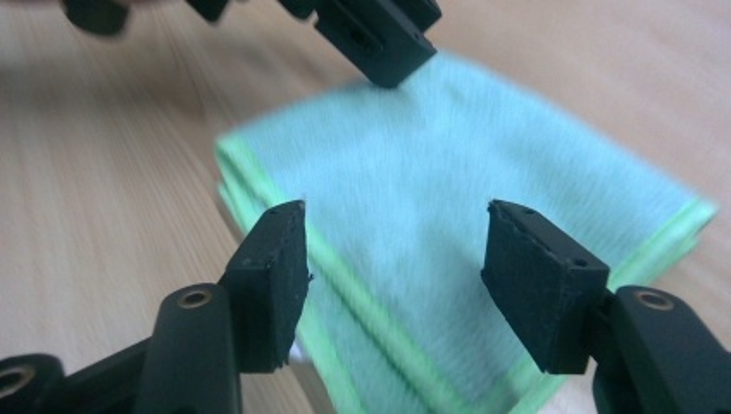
- What's the z-distance of the cloth at (449, 173) from the camera? Roughly is fine. Use a full sentence.
- The camera's distance to the cloth at (449, 173) comes out to 13 cm.
- What's the z-distance of pixel (307, 137) from the camera? Roughly is fine. Tell me briefly.
- The camera's distance to pixel (307, 137) comes out to 16 cm.
- What's the z-distance of pixel (212, 57) from the camera? Roughly is fine. Tell me briefly.
- The camera's distance to pixel (212, 57) comes out to 21 cm.
- What's the z-distance of pixel (352, 261) from the camera? Roughly is fine. Tell me briefly.
- The camera's distance to pixel (352, 261) comes out to 11 cm.
- What's the z-distance of pixel (654, 173) from the camera? Roughly is fine. Tell me briefly.
- The camera's distance to pixel (654, 173) comes out to 14 cm.
- What's the z-distance of pixel (290, 314) from the camera? Roughly is fine. Tell me briefly.
- The camera's distance to pixel (290, 314) comes out to 8 cm.
- Please give distance of pixel (307, 137) from the cloth at (449, 173). Roughly is fine. Use a full sentence.
- Going straight from pixel (307, 137) to the cloth at (449, 173) covers 6 cm.
- Depth estimate for pixel (535, 62), please. Roughly is fine. Tell me briefly.
- The depth of pixel (535, 62) is 20 cm.
